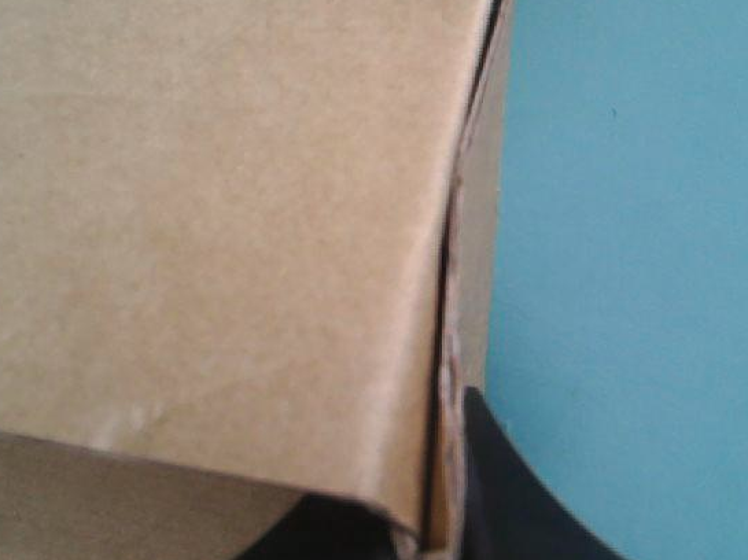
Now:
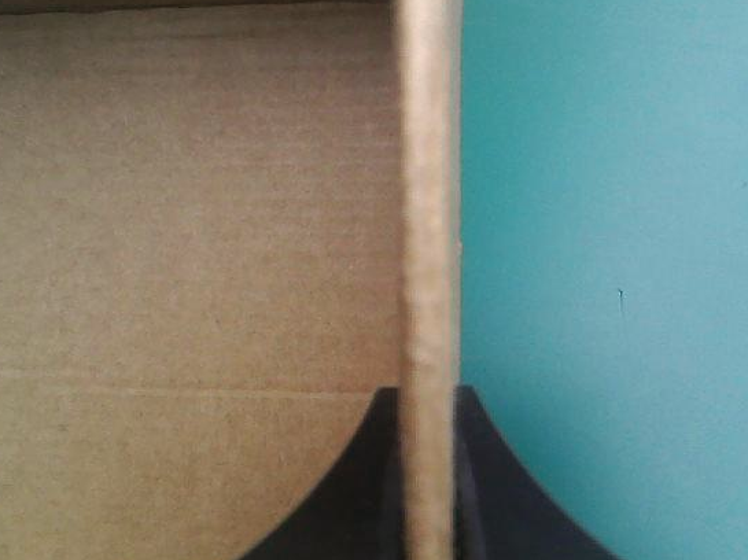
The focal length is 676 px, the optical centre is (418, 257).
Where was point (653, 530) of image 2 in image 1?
[606, 340]
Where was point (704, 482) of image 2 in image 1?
[661, 302]
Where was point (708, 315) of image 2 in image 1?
[694, 146]
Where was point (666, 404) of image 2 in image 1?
[638, 227]
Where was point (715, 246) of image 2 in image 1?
[714, 78]
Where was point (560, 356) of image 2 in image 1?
[542, 169]
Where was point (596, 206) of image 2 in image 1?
[603, 16]
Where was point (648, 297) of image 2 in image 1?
[639, 120]
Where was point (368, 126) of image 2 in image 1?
out of view
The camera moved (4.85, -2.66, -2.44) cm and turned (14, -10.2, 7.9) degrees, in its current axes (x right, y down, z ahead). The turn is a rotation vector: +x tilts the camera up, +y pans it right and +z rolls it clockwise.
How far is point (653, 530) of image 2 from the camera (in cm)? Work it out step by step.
In image 1: (606, 340)
Lens distortion: small
Without the rotation = (606, 340) rotated by (-14, 10.2, -7.9) degrees = (784, 489)
Disparity in x = 784 - 653 = 131 px
Pixels from centre = 784 - 418 = 366 px
Depth = (focal length * move right - pixels from centre * move ahead) / disparity = (676 * 4.85 - 366 * (-2.44)) / 131 = (3278.6 - (-893.04)) / 131 = 4171.64 / 131 = 31.8 cm
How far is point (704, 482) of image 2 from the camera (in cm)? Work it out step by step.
In image 1: (661, 302)
Lens distortion: small
Without the rotation = (661, 302) rotated by (-14, 10.2, -7.9) degrees = (840, 438)
Disparity in x = 840 - 704 = 136 px
Pixels from centre = 840 - 418 = 422 px
Depth = (focal length * move right - pixels from centre * move ahead) / disparity = (676 * 4.85 - 422 * (-2.44)) / 136 = (3278.6 - (-1029.68)) / 136 = 4308.28 / 136 = 31.7 cm
